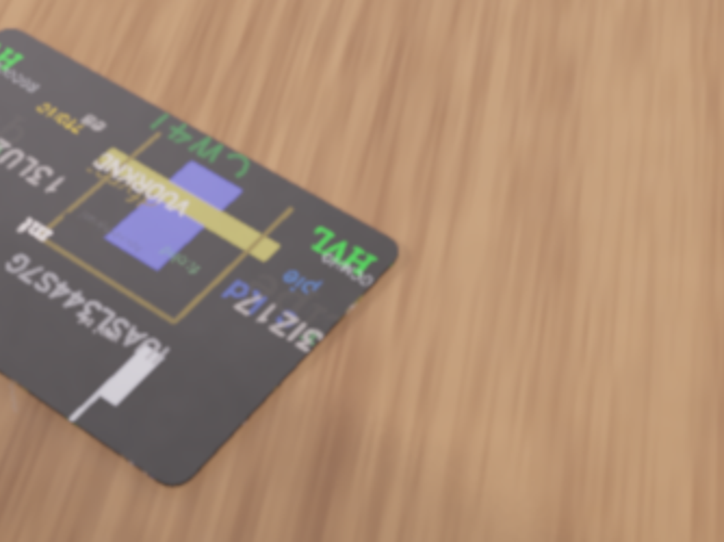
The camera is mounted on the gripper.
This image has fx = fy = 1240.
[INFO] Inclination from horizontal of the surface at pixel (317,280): 0°
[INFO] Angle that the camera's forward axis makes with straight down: 39°
